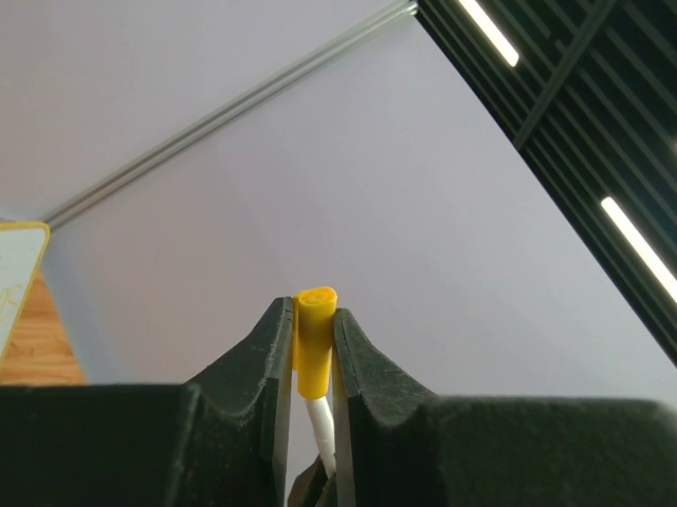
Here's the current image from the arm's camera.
distance the surface at 630,111 and the surface at 271,42
Answer in inches. No need to be exact.
75
Please report the distance between the lens and the surface at 417,356. Answer in inches. No need to be exact.
32
Does the surface at 174,340 lie beyond 70 inches of the camera?
nope
dist the surface at 102,160 to the surface at 417,356 (inches)? No need to be exact.
29
I'd like to know which is nearer the camera: the surface at 566,62 or the surface at 102,160.
surface at 102,160
Quick one: depth of the surface at 200,49 (inches)? No need to be exact.
31
Is the surface at 271,42 less than 16 inches out from the lens?
nope
Let me know the depth of the surface at 630,111. Answer in inches. No need to be exact.
83
